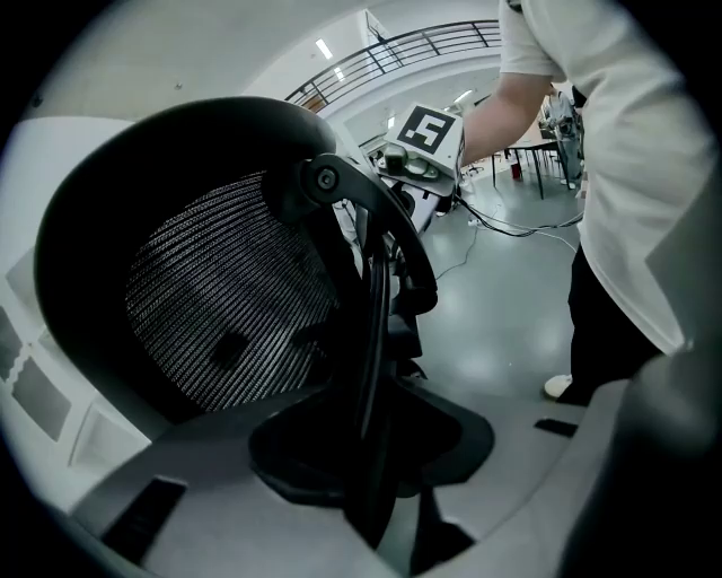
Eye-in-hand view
Estimate the distance from the camera to the surface at [500, 244]. No need to be exact. 1.4 m
Estimate the distance from the camera to the surface at [426, 243]. No need to be exact. 2.2 m
Estimate the distance from the camera to the surface at [443, 318]. No need to be exact. 1.3 m
Estimate the distance from the camera to the surface at [475, 252]. No need to be exact. 1.6 m
Estimate the distance from the camera to the surface at [473, 327]. No need to be exact. 1.1 m
Estimate the distance from the camera to the surface at [467, 262]. No need to be exact. 1.5 m
Under 2 m from the camera, the surface at [463, 316]? yes
